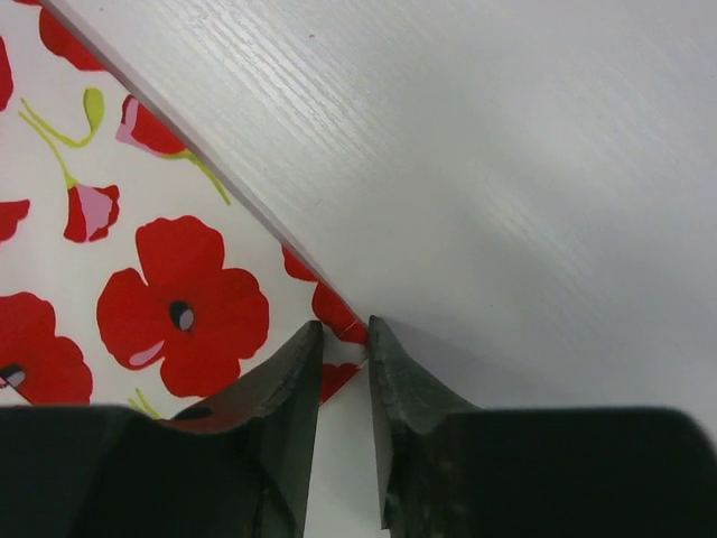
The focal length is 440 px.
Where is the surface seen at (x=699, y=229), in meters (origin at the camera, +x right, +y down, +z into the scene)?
(0.101, -0.013, 0.131)

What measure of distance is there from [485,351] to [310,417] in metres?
0.064

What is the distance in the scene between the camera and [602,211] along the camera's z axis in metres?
0.134

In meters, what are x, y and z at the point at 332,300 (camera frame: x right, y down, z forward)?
(-0.010, 0.010, 0.151)

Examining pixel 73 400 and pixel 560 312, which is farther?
pixel 73 400

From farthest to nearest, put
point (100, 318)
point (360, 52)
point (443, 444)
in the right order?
point (100, 318) → point (360, 52) → point (443, 444)

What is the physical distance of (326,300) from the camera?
15.1cm

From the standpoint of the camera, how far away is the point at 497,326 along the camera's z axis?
146 millimetres

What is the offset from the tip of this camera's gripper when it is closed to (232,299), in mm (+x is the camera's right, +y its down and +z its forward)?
(-40, -9, 7)

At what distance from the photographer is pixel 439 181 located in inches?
5.48

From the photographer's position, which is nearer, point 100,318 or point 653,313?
point 653,313

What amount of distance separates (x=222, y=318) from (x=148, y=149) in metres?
0.063

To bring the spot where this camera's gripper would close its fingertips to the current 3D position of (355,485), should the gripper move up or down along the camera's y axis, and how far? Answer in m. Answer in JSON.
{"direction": "down", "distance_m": 0.061}

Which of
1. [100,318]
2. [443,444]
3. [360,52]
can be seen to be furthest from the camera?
[100,318]

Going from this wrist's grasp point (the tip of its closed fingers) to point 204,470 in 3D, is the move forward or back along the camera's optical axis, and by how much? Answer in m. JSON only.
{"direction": "back", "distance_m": 0.100}

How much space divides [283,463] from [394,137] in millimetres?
99

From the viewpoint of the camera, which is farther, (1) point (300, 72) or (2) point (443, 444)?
(1) point (300, 72)

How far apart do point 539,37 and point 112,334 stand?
0.176 meters

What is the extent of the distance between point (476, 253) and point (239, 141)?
86 millimetres

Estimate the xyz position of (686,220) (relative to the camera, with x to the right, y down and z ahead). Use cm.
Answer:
(9.7, -1.6, 13.1)

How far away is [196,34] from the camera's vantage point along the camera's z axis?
0.141 metres

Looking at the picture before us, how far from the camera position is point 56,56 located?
147 mm

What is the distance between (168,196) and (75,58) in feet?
0.175

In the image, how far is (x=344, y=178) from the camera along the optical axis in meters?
0.143

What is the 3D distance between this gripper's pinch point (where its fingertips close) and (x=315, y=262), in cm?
2.5

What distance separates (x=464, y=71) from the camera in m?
0.132

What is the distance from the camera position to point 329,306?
0.496ft
